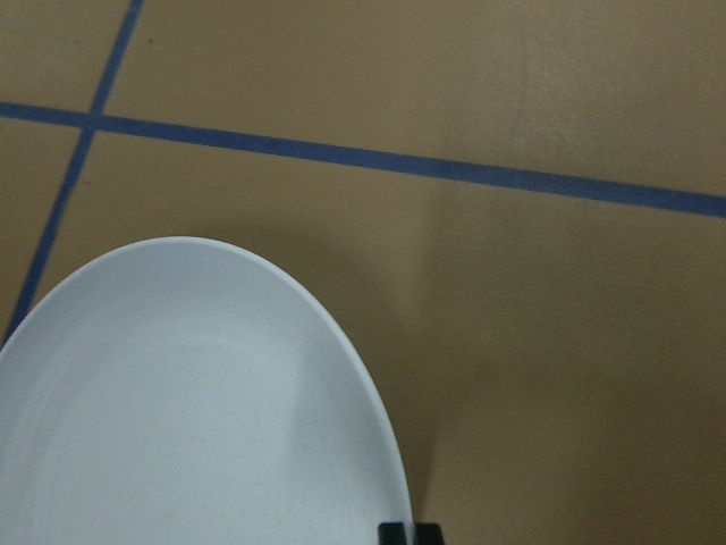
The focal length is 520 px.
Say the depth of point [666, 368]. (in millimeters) 222
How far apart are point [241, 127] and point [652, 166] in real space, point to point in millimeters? 210
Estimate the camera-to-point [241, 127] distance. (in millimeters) 290
